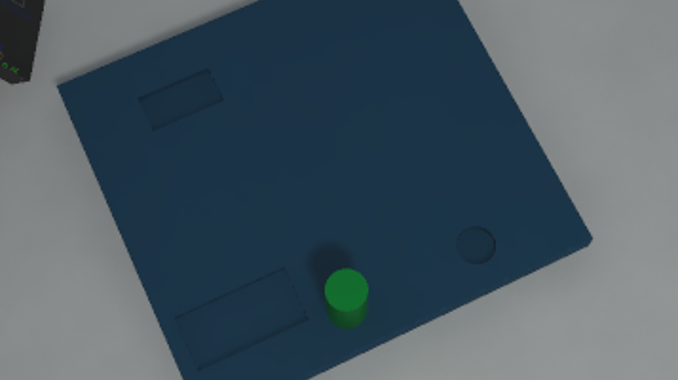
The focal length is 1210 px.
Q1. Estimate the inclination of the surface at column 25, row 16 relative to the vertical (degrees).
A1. 29

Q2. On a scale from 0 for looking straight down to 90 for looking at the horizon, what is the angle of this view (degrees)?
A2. 19

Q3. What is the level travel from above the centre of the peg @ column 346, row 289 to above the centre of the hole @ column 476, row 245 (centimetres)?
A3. 6

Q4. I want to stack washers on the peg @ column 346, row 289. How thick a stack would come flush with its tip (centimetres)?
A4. 3

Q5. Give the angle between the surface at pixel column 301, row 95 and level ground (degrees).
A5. 0

